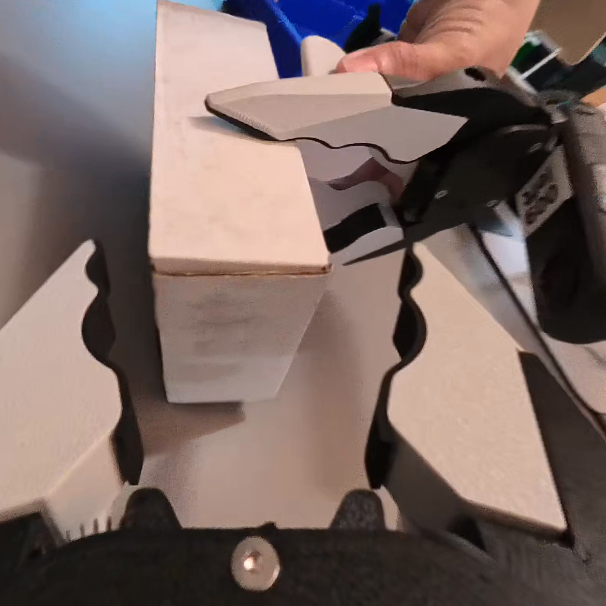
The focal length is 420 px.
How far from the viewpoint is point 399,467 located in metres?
0.075

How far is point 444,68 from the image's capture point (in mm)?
182

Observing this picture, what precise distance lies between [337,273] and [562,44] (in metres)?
1.985

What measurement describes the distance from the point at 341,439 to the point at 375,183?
147 mm

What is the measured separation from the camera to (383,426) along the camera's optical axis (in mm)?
76

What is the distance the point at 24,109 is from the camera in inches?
8.80

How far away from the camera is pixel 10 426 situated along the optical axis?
0.215 feet

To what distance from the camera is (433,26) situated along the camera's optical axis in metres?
0.196

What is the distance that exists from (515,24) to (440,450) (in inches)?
8.56

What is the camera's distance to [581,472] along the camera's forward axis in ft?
0.235

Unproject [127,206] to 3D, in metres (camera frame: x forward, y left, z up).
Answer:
(0.235, 0.107, 0.059)

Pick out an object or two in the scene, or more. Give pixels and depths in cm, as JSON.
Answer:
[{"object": "box", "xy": [225, 185], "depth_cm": 12.8}]

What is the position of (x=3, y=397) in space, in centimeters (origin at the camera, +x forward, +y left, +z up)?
(7.0, 5.4, -1.7)

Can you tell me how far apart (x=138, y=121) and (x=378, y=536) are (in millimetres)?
303

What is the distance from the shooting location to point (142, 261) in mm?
222
